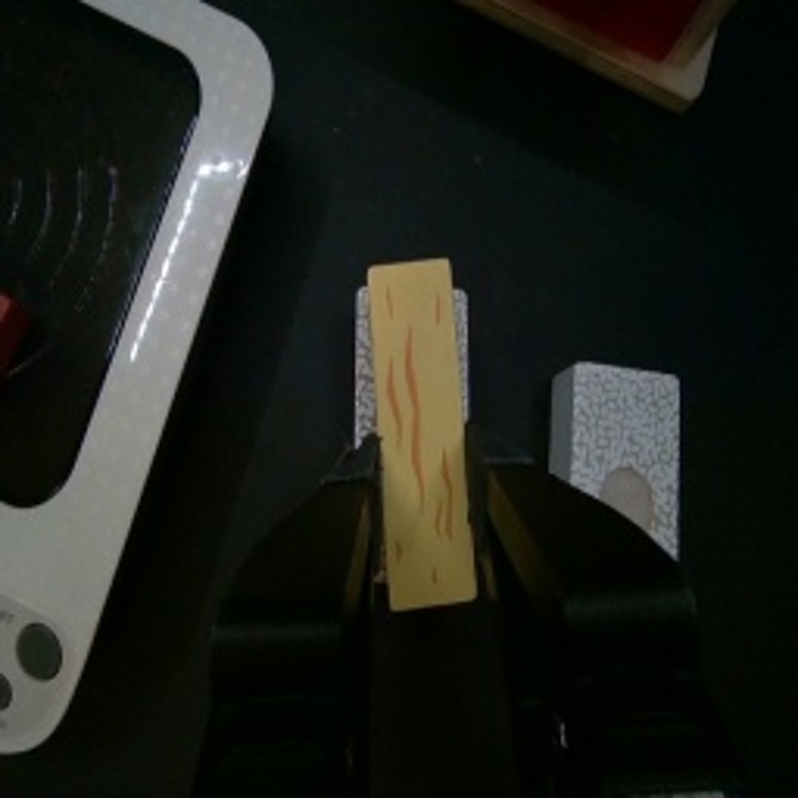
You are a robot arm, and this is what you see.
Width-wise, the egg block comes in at 23 mm.
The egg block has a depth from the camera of 135 mm.
